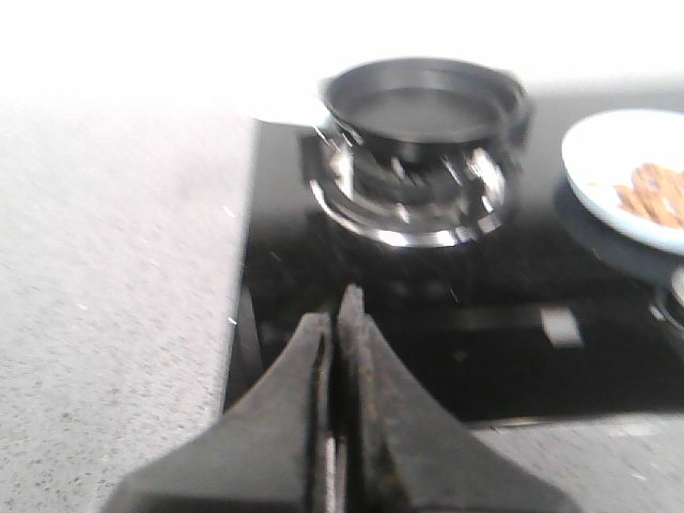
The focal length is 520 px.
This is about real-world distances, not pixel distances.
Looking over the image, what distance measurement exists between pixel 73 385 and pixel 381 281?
8.24 inches

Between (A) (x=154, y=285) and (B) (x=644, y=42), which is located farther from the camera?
(B) (x=644, y=42)

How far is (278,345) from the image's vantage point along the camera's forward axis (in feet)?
1.112

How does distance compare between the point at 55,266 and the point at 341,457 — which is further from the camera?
the point at 55,266

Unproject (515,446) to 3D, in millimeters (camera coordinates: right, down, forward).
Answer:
(93, 115, 285)

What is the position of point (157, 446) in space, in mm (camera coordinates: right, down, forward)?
(-102, 118, 291)

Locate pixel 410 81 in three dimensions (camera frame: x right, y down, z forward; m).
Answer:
(0.063, -0.140, 0.488)

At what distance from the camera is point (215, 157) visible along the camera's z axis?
1.759ft

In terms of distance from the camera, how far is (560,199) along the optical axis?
0.457 metres

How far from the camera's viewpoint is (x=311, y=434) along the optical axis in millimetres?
72

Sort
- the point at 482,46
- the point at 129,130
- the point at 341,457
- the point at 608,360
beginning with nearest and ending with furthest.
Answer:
1. the point at 341,457
2. the point at 608,360
3. the point at 129,130
4. the point at 482,46

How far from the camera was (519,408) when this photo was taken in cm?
29.7

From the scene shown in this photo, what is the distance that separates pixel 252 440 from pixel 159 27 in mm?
673

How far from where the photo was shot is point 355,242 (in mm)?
417

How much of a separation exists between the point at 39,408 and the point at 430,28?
58.3cm

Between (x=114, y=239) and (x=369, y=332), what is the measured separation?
1.245 ft

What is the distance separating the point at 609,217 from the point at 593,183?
64 mm

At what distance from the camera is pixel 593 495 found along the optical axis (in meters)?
0.263

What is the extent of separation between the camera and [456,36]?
0.674 m

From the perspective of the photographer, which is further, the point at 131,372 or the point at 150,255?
the point at 150,255

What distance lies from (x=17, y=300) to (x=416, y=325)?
286 mm

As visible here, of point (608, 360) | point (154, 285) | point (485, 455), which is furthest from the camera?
point (154, 285)

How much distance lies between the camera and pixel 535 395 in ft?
0.997
